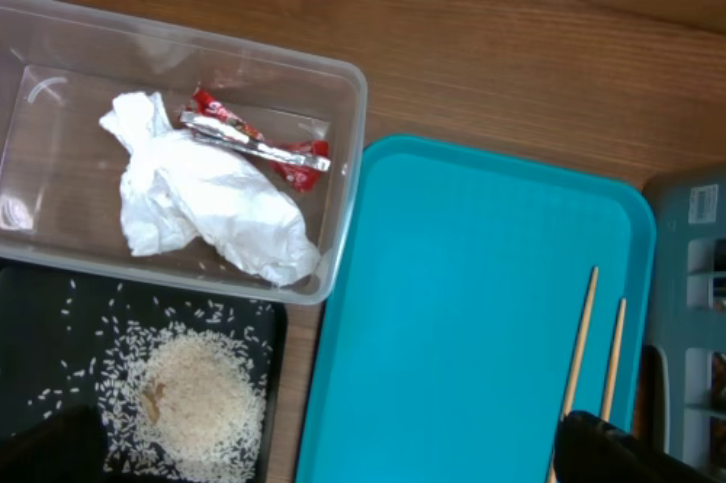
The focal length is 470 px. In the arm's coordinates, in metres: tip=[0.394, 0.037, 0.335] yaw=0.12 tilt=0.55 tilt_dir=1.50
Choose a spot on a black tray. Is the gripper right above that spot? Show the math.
Black tray: at (6, 334)
Spot straight below the gripper: (289, 329)
Gap right in the picture ≈ -0.245 m
Gap up in the picture ≈ -0.006 m
Picture right, in the arm's axes = (cos(yaw), sin(yaw)) = (cos(0.12), sin(0.12)) = (0.993, 0.120)
Picture up, in the arm's axes = (-sin(yaw), cos(yaw)) = (-0.120, 0.993)
Move = gap right × picture right + gap up × picture up = -0.245 × (0.993, 0.120) + (-0.006) × (-0.120, 0.993) = (-0.243, -0.035) m
Target = tip + move = (0.394, 0.037) + (-0.243, -0.035) = (0.151, 0.002) m
Length of the move = √((-0.243)² + (-0.035)²) = 0.246 m
Lined up (within 0.02 m)? 0.246 ≥ 0.02, so no
